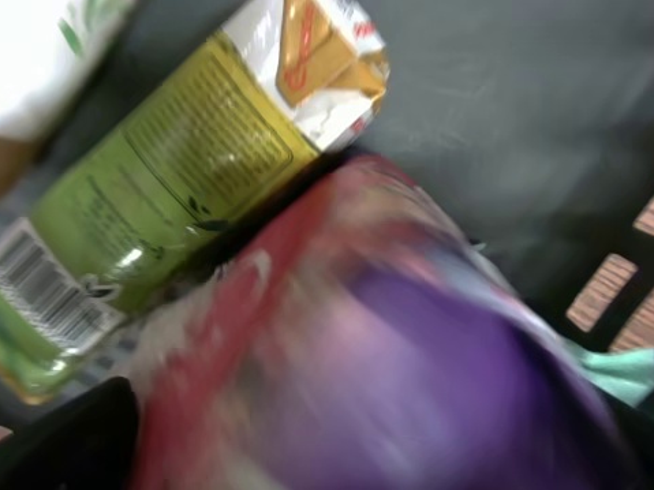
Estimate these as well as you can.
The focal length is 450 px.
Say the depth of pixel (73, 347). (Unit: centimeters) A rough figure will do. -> about 12 centimeters
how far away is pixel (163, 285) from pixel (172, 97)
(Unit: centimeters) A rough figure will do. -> about 5 centimeters
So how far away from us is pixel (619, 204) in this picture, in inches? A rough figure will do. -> about 6 inches
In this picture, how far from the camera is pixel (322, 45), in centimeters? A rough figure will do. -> about 10 centimeters
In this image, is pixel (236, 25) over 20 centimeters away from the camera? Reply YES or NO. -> NO
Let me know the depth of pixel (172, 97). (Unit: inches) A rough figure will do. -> about 4 inches
